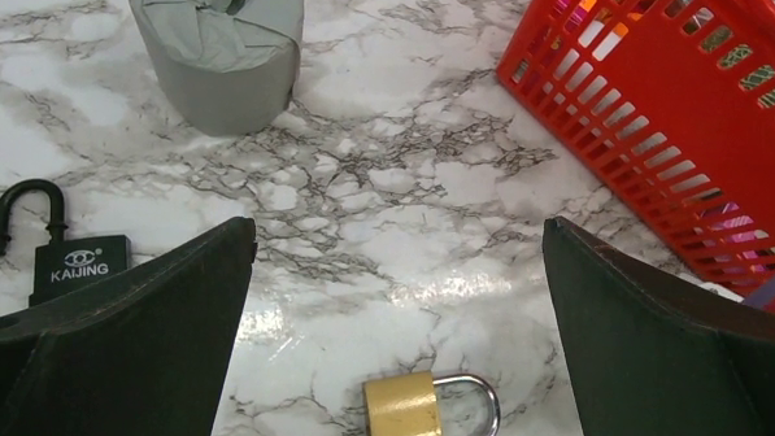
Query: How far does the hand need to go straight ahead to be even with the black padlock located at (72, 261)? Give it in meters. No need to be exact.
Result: 0.08 meters
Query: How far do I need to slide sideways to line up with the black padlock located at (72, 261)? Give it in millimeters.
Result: 216 millimeters to the left
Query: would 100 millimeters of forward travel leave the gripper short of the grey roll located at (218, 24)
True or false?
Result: True
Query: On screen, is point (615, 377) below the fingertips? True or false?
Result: True
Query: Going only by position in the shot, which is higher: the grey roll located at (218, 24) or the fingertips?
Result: The grey roll located at (218, 24)
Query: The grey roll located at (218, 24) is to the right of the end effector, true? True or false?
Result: False
